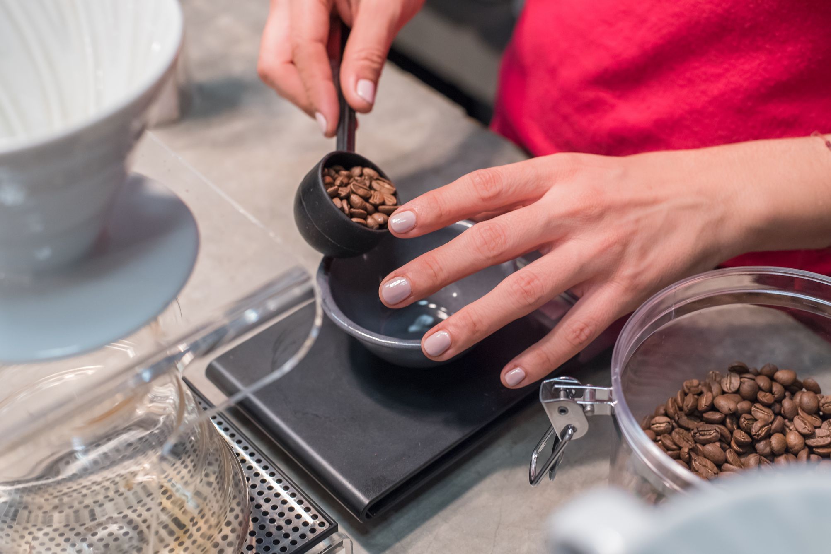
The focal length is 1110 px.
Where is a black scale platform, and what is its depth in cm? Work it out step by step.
Position in the image: (375, 408)
Endpoints: (208, 375), (532, 398)
Size in pixels = sqrt((532 - 208)^2 + (398 - 375)^2) = 325 px
Physical size: about 14.4 cm
Distance from the camera = focal length * physical size / size in pixels = 1110 * 14.4 / 325 = 49.2 cm
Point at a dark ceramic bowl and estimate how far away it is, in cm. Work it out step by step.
Position in the image: (399, 323)
Endpoints: (324, 308), (514, 270)
Size in pixels = sqrt((514 - 324)^2 + (308 - 270)^2) = 194 px
Physical size: about 9.2 cm
Distance from the camera = focal length * physical size / size in pixels = 1110 * 9.2 / 194 = 52.6 cm
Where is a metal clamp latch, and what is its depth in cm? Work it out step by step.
Position in the image: (566, 419)
Endpoints: (530, 482), (586, 384)
Size in pixels = sqrt((586 - 530)^2 + (482 - 384)^2) = 113 px
Physical size: about 4.4 cm
Distance from the camera = focal length * physical size / size in pixels = 1110 * 4.4 / 113 = 43.2 cm
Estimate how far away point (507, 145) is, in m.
0.687
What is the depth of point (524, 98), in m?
0.674
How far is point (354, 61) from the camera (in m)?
0.557
